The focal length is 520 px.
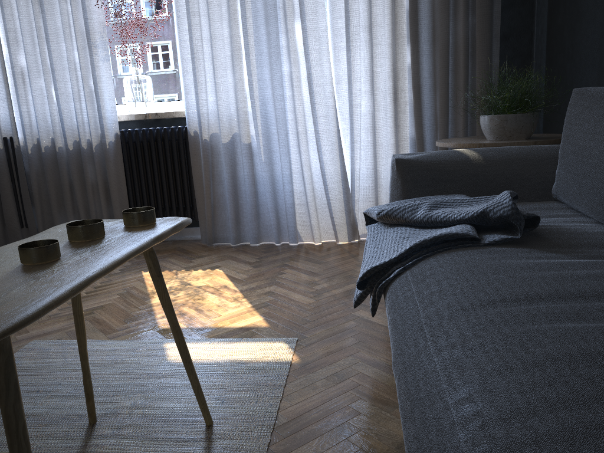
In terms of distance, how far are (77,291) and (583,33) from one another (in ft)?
8.13

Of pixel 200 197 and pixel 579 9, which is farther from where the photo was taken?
pixel 200 197

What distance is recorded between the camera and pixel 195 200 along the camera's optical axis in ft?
10.8

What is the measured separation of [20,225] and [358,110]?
233cm

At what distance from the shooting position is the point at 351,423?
51.8 inches

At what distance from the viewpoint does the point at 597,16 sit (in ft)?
7.29

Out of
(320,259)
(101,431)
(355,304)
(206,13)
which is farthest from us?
(206,13)

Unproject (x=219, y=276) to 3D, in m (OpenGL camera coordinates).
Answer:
(-0.42, -0.21, -2.63)

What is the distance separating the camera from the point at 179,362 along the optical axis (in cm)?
170

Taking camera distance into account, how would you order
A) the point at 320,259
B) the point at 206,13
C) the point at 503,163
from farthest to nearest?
1. the point at 206,13
2. the point at 320,259
3. the point at 503,163

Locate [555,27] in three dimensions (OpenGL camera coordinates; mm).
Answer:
(1309, 1072, -2703)

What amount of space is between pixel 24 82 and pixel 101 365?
227cm

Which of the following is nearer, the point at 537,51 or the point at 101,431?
the point at 101,431

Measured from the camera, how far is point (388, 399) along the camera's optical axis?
142cm

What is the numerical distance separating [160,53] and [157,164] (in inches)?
31.1

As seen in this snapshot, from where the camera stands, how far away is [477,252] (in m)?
1.25

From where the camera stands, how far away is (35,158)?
330cm

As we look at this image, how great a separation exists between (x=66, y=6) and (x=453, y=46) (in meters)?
2.24

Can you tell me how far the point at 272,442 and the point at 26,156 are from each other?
9.33 feet

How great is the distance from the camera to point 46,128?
3.26 meters

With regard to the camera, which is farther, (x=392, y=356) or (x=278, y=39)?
(x=278, y=39)

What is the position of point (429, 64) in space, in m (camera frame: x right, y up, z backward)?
(0.72, 0.96, -2.95)

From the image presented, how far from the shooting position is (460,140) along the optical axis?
7.82 feet
